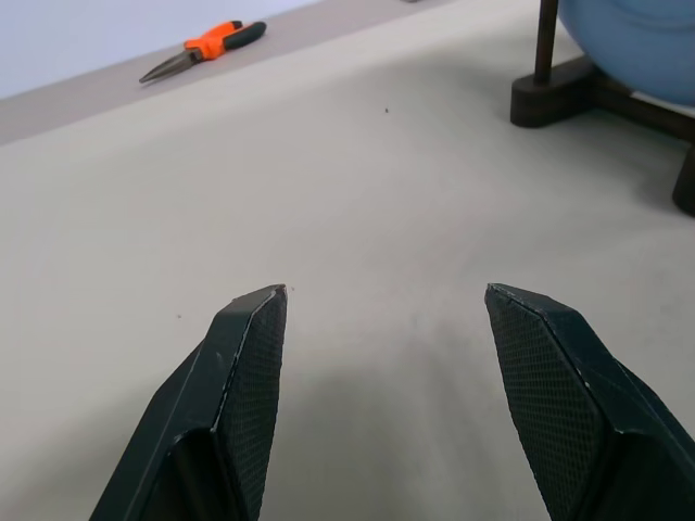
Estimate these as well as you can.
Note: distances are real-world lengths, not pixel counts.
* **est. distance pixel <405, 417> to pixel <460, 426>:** 14mm
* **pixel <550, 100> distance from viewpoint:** 211mm
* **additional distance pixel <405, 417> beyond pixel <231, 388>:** 49mm
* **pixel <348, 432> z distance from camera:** 112mm
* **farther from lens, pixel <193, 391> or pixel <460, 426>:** pixel <460, 426>
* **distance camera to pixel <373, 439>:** 110mm
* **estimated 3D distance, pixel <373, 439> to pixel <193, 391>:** 61mm
